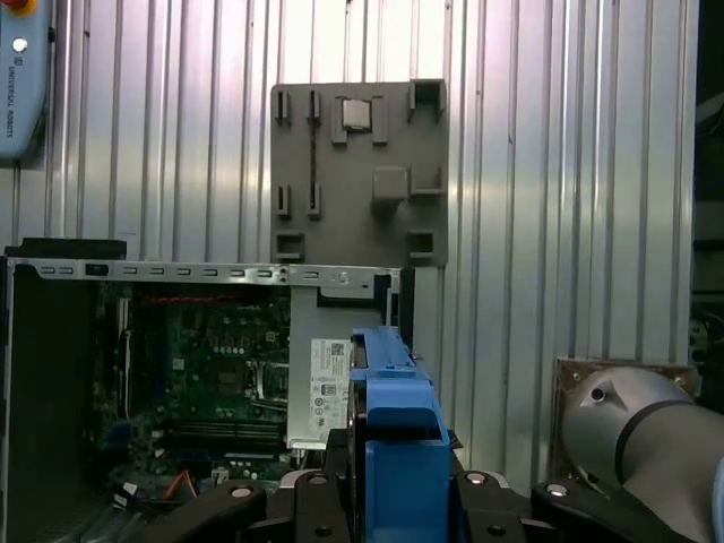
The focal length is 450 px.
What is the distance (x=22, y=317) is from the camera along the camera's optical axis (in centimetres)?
38.3

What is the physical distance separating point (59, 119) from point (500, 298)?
57.7 cm

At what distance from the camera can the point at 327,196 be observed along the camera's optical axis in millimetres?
528

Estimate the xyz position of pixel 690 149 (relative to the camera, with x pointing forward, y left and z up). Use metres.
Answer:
(0.527, -0.393, 0.153)

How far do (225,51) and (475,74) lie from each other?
303 millimetres

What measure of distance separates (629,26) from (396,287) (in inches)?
17.96

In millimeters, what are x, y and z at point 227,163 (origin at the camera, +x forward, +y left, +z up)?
(537, 159, 138)

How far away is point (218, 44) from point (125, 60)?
117mm

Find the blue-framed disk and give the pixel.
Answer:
(390,379)

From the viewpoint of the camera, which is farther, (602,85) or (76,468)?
(602,85)

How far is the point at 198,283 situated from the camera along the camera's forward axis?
364 millimetres

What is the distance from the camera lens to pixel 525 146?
53.1 centimetres

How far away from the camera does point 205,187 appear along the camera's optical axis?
1.762 feet

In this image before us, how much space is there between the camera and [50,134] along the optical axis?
21.37 inches

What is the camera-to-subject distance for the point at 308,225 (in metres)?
0.528

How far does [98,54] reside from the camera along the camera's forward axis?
54.1cm

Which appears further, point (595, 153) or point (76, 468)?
point (595, 153)
